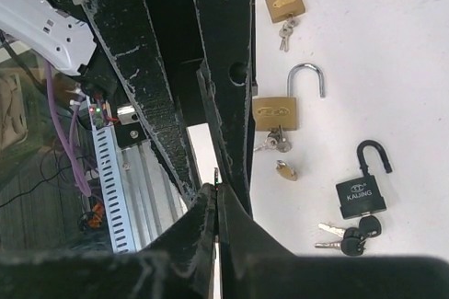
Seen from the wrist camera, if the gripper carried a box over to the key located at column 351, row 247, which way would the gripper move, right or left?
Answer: right
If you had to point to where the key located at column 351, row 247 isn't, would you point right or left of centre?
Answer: left
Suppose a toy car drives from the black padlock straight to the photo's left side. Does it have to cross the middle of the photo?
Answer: yes
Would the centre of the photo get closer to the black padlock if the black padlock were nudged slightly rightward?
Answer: no
